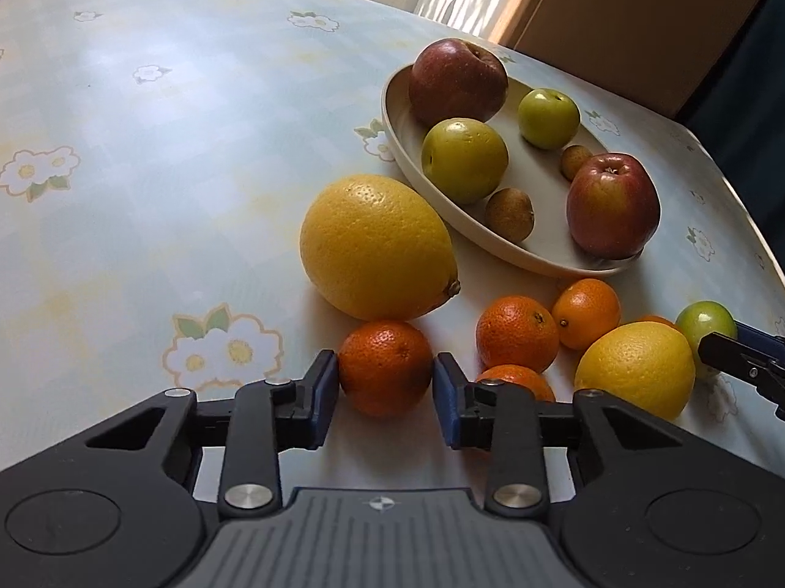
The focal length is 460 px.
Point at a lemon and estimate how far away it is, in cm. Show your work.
Pixel: (376, 249)
Opposite edges: (340, 179), (410, 318)
Apparent span = sqrt((410 - 340)**2 + (318 - 179)**2) = 156 px
Physical span ~ 5.8 cm
Distance = focal length * physical span / apparent span = 460 * 5.8 / 156 = 17.1 cm
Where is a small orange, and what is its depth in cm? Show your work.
Pixel: (386, 357)
Opposite edges: (384, 321), (387, 417)
Apparent span = sqrt((387 - 384)**2 + (417 - 321)**2) = 96 px
Physical span ~ 3.2 cm
Distance = focal length * physical span / apparent span = 460 * 3.2 / 96 = 15.3 cm
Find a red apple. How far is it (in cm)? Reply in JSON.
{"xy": [613, 202], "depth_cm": 22.9}
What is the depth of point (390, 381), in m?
0.140
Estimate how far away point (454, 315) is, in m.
0.213
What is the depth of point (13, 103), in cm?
19.5
